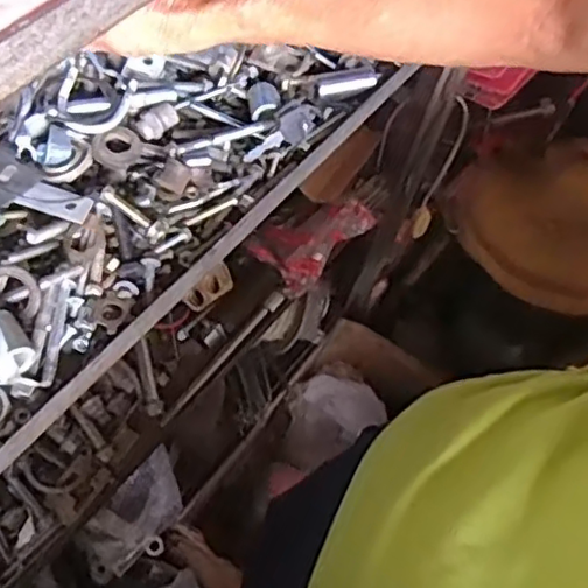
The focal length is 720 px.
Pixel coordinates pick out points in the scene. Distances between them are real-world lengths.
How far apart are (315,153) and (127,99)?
15.1cm

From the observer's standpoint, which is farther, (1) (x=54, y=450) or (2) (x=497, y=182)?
(2) (x=497, y=182)

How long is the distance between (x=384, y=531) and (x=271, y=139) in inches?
11.72

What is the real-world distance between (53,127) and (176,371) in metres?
0.301

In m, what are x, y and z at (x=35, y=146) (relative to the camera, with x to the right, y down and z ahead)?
(-0.187, -0.106, 0.492)

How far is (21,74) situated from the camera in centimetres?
22.5

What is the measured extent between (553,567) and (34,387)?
0.282 metres

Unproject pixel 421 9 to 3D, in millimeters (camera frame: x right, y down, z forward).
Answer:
(61, -138, 349)

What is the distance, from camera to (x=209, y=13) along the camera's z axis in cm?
38.6

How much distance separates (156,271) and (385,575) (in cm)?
23.4

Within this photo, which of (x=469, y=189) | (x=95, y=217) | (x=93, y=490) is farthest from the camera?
(x=469, y=189)

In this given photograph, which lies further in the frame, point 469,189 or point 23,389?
point 469,189

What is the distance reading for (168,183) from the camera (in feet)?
1.656

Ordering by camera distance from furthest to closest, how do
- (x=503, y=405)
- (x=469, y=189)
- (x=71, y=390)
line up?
1. (x=469, y=189)
2. (x=71, y=390)
3. (x=503, y=405)

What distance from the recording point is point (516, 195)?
1.076 m

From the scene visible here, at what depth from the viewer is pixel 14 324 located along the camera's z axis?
426mm

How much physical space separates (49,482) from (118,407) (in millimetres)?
91

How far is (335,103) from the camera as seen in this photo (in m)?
0.588

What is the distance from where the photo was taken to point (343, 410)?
1.128 metres

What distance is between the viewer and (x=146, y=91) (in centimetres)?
54.2

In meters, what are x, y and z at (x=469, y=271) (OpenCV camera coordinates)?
(0.258, -0.039, 1.136)

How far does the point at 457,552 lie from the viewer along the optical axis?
0.351m

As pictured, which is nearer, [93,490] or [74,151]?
[74,151]
